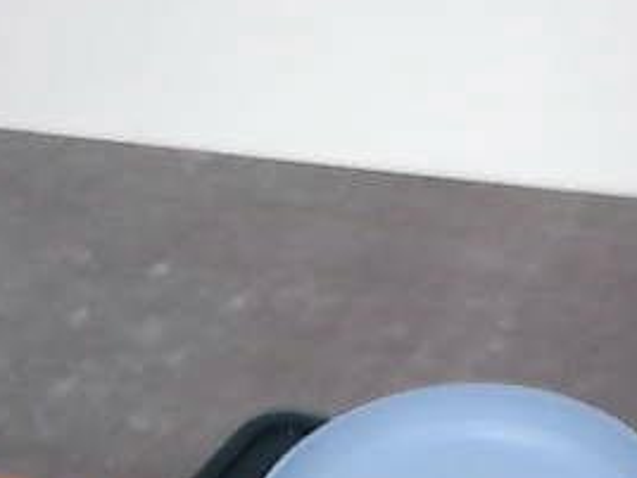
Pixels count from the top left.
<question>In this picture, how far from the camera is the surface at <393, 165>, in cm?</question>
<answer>about 87.8 cm</answer>
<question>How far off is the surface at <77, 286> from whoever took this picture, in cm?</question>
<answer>about 75.0 cm</answer>
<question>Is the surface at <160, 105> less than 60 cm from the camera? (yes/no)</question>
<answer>no</answer>
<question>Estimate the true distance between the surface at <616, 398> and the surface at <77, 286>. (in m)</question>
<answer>about 0.374 m</answer>
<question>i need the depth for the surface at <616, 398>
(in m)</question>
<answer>about 0.577 m</answer>
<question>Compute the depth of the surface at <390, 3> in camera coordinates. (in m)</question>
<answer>about 0.820 m</answer>
